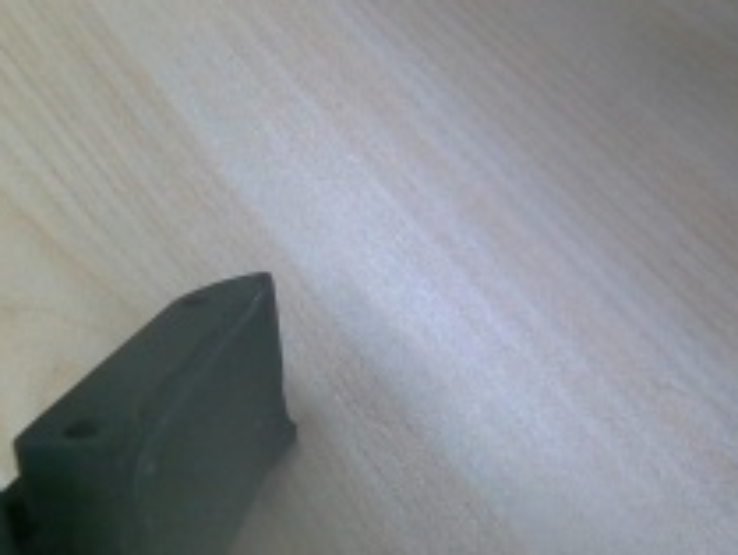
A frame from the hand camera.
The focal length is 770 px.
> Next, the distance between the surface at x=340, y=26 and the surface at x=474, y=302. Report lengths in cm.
Around 6.1 centimeters.
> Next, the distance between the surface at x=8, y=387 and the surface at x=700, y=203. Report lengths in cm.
Around 10.3 centimeters.
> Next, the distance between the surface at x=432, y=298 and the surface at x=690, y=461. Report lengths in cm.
Around 4.2 centimeters.
